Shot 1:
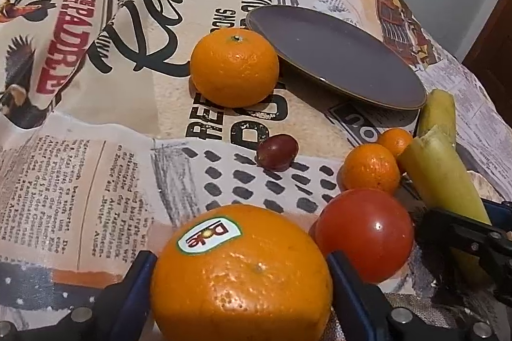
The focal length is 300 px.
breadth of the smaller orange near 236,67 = 6.2 centimetres
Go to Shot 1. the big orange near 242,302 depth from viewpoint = 7.9 centimetres
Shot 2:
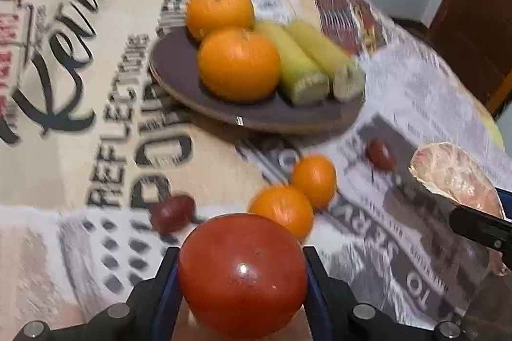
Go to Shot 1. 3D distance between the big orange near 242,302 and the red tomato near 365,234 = 6.8 centimetres
